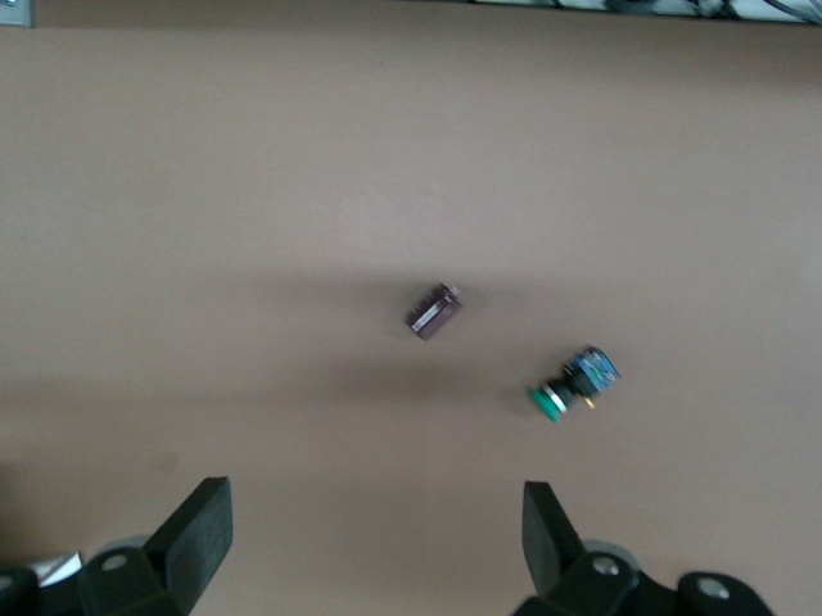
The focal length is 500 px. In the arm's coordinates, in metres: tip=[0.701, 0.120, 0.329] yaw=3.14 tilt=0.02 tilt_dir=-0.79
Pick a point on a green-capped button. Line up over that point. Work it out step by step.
Green-capped button: pixel (574, 385)
Where the gripper would land: (405, 337)
Offset right in the image ≈ 0.161 m
Offset up in the image ≈ -0.045 m
Image right, in the arm's axes = (cos(yaw), sin(yaw)) = (cos(3.14), sin(3.14)) = (-1.000, 0.002)
Image up, in the arm's axes = (-sin(yaw), cos(yaw)) = (-0.002, -1.000)
Move = offset right × image right + offset up × image up = 0.161 × (-1.000, 0.002) + (-0.045) × (-0.002, -1.000) = (-0.161, 0.045) m
New position = tip + move = (0.701, 0.120) + (-0.161, 0.045) = (0.540, 0.165) m
Distance to move = √((-0.161)² + 0.045²) = 0.167 m
Lined up already (within 0.02 m)? 0.167 ≥ 0.02, so no
